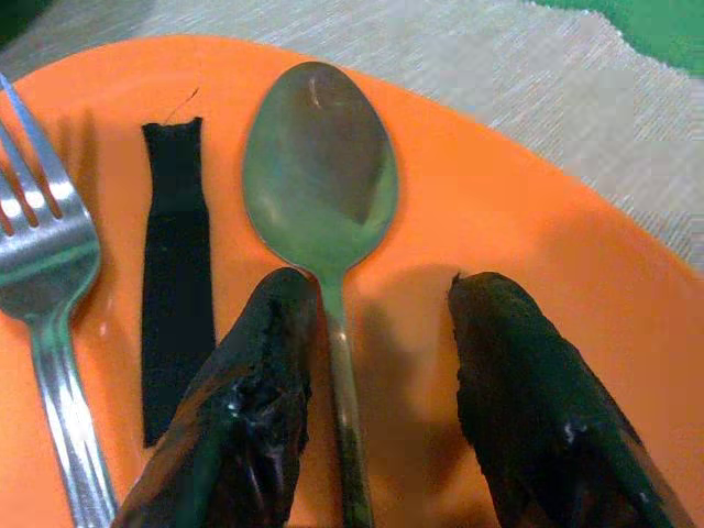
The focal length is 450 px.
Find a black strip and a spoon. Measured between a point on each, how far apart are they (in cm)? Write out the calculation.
Black strip: at (175, 276), depth ≈ 10.6 cm
Spoon: at (318, 186), depth ≈ 11.5 cm
Difference across the image ≈ 4.1 cm
Depth difference = 11.5 − 10.6 = 0.9 cm
Distance = √(difference across the image² + depth difference²) = √(4.1² + 0.9²) = 4.2 cm
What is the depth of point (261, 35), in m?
0.152
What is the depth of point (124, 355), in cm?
9.8
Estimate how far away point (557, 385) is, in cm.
6.4
